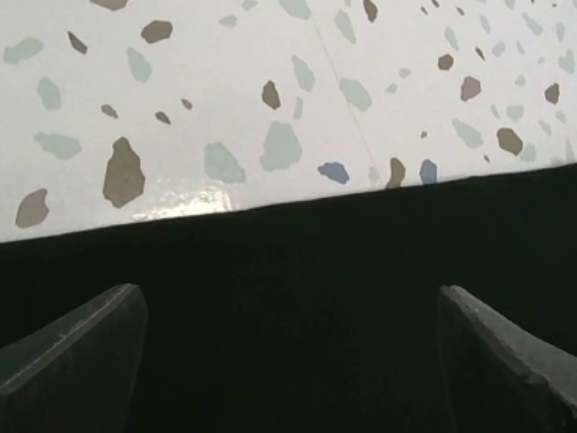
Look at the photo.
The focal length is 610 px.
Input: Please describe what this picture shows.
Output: The picture shows a white surface with a terrazzo-like pattern next to a large, very dark area, with two gripper fingers at the lower corners.
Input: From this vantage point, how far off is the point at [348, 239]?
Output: 10.1 inches.
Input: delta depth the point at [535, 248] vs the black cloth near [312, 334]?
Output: 3.2 inches.
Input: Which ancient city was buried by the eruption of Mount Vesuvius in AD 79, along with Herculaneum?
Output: Pompeii.
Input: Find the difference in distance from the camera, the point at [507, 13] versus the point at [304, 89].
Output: 3.7 inches.
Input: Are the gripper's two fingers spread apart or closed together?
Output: The two fingers are spread apart.
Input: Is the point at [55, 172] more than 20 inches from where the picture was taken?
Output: Nope.
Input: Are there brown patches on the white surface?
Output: Yes, there are.
